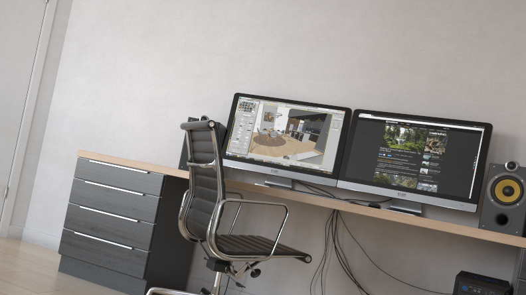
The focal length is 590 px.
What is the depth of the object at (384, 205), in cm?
291.1
